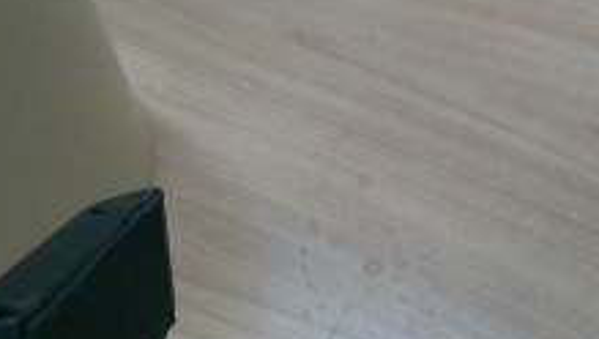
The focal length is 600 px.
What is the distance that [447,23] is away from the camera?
22.7 cm

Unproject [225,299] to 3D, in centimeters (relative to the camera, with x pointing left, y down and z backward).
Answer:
(2.1, 3.9, -17.9)

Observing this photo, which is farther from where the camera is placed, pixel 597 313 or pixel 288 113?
pixel 288 113

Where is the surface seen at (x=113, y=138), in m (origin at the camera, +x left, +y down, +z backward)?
(0.056, -0.009, -0.187)

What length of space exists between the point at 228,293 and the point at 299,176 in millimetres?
45

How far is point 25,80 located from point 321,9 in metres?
0.12

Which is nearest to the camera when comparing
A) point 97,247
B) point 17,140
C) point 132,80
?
point 97,247

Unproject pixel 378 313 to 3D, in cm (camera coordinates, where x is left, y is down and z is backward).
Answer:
(-2.3, 4.1, -16.8)

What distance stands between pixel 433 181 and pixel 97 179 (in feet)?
0.34

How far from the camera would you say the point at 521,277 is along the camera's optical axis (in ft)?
0.55

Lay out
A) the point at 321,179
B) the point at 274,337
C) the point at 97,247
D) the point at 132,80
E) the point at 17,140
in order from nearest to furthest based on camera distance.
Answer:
the point at 97,247, the point at 17,140, the point at 274,337, the point at 321,179, the point at 132,80

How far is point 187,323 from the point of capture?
17.6cm

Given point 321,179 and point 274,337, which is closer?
point 274,337

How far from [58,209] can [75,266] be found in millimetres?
99

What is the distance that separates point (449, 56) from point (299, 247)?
93 millimetres

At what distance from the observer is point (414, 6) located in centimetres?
23.4

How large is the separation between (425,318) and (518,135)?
7.2 cm

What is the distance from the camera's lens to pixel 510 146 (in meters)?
0.19

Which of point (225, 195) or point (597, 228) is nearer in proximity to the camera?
point (597, 228)

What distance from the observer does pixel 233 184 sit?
0.20 m

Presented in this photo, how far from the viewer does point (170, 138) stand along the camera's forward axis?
0.21 meters

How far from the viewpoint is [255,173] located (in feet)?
0.66

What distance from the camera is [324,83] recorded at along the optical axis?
8.61 inches
